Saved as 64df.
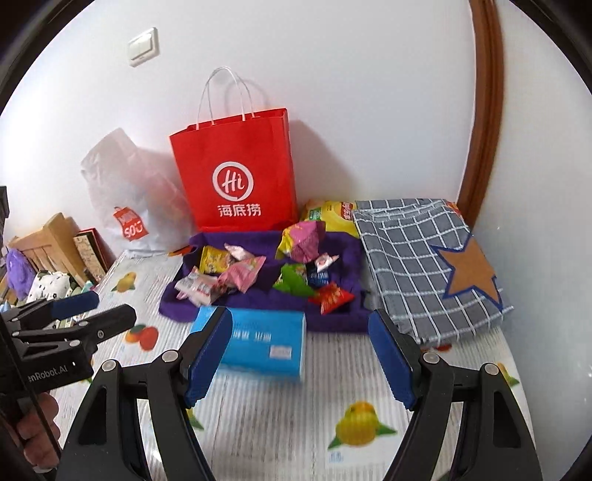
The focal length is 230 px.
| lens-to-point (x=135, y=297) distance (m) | 0.39 |
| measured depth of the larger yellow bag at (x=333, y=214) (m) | 0.49 |
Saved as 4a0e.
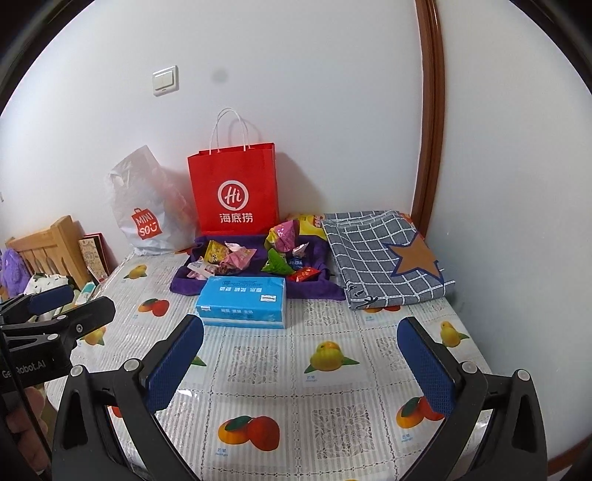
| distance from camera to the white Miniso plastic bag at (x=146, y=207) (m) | 0.51 |
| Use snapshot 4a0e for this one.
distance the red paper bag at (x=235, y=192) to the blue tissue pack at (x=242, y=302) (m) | 0.31 |
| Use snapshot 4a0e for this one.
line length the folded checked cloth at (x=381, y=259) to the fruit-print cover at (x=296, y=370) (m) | 0.34 |
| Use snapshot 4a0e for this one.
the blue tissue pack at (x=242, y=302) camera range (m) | 0.37 |
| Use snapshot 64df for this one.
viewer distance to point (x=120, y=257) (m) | 0.50 |
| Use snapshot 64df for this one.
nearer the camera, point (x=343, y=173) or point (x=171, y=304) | point (x=171, y=304) |
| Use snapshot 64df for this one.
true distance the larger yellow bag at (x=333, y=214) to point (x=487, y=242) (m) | 0.42 |
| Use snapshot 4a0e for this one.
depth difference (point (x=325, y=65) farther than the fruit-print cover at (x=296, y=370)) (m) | 0.16 |
